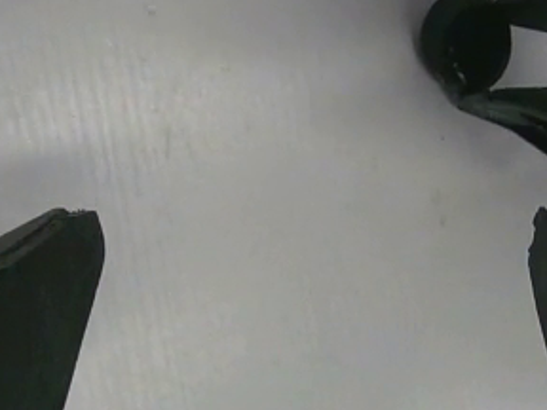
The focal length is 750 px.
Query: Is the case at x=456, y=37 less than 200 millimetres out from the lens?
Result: no
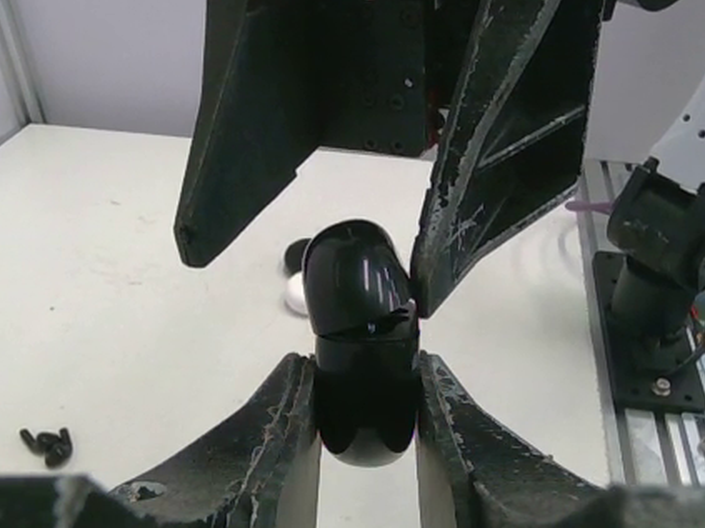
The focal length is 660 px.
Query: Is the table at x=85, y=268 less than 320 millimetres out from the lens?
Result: no
